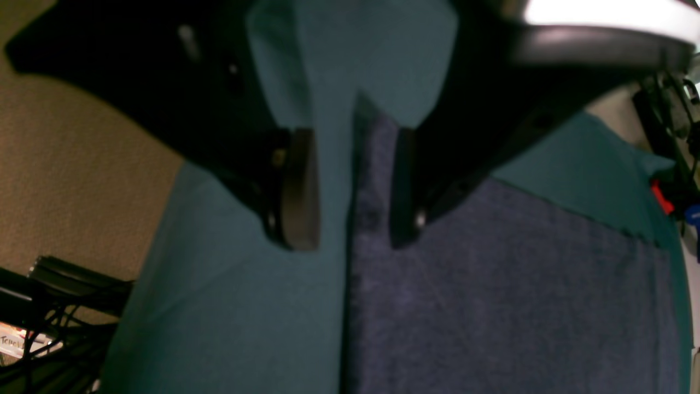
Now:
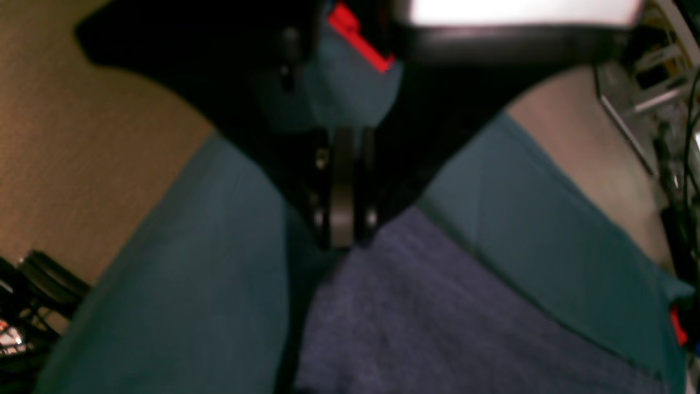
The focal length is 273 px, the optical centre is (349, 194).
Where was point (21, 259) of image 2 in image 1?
[31, 268]
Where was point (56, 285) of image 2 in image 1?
[74, 285]
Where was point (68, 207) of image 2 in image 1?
[62, 210]
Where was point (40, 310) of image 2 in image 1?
[67, 308]
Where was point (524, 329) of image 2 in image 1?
[511, 212]
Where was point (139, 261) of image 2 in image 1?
[186, 202]
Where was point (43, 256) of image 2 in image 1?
[53, 259]
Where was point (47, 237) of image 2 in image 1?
[51, 243]
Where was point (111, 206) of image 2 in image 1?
[104, 200]
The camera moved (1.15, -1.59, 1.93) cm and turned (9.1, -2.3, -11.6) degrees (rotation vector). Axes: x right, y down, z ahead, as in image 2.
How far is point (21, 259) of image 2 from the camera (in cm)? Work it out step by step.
In image 1: (31, 268)
Lens distortion: too large to triangulate
Depth: about 60.4 cm
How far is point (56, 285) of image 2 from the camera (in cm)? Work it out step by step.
In image 1: (74, 285)
Lens distortion: too large to triangulate
Depth: about 62.4 cm
